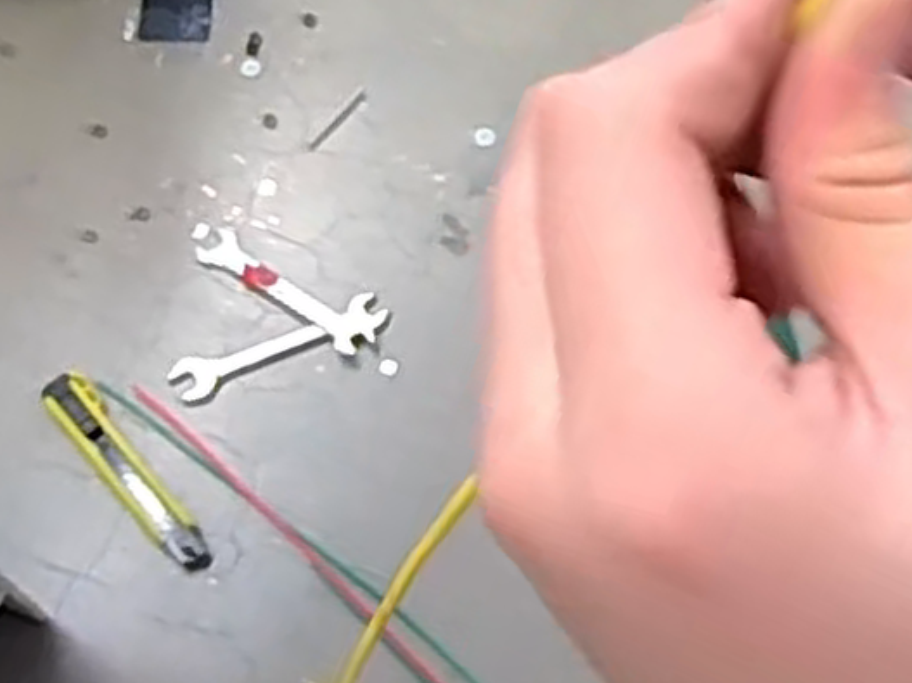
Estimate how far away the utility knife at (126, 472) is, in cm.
81.1
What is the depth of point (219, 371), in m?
0.852
